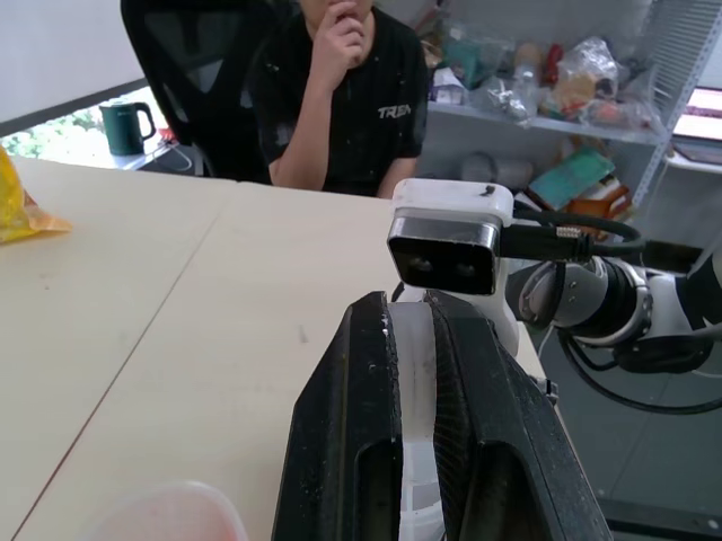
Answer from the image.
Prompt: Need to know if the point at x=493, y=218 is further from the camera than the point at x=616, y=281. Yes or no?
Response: No.

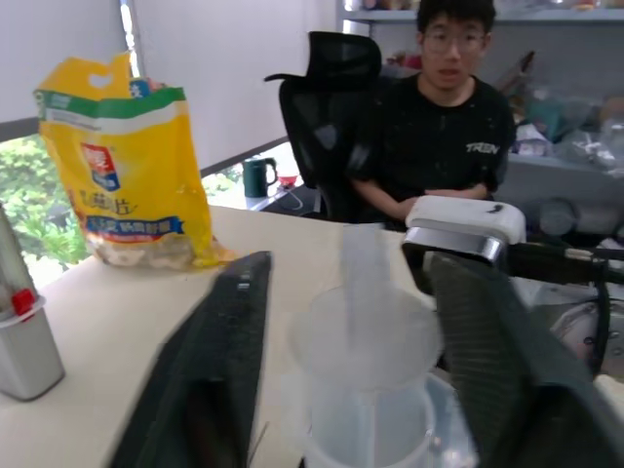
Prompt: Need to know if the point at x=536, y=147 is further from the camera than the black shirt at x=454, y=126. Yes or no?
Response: Yes.

